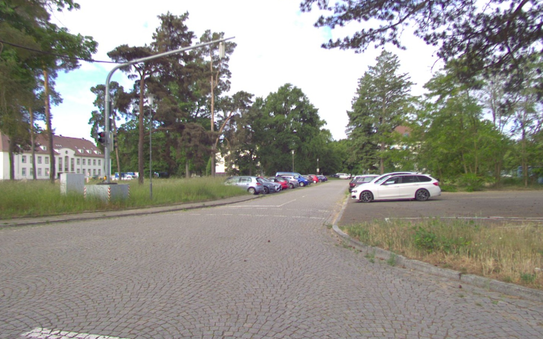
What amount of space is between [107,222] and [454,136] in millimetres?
27668

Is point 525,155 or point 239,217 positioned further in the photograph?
point 525,155

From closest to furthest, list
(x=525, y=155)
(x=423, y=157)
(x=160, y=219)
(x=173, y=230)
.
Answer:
(x=173, y=230), (x=160, y=219), (x=525, y=155), (x=423, y=157)

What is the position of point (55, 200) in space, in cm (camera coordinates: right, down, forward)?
(-902, 126, 1524)

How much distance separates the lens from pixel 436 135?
27.8 meters

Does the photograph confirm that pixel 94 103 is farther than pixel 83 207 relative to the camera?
Yes

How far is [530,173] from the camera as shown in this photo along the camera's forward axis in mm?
28481

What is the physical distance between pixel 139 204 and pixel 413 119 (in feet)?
68.2

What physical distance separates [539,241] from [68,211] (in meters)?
15.2

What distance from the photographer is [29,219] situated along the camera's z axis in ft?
44.8

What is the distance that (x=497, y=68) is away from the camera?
44.7 ft

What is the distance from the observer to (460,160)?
28.9 meters

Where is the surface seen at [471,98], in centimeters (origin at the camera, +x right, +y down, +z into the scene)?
(1394, -483, 2719)

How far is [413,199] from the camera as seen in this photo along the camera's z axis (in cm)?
2019

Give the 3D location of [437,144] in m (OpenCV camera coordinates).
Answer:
(13.46, -2.02, 31.50)

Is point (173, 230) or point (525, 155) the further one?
point (525, 155)

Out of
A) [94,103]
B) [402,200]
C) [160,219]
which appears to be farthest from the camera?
[94,103]

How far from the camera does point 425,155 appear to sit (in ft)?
97.7

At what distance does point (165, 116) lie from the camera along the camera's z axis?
107ft

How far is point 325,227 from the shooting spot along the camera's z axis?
1141cm

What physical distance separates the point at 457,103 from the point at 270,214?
17200mm

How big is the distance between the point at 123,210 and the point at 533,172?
27.3 metres

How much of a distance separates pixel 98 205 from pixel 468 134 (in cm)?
2404
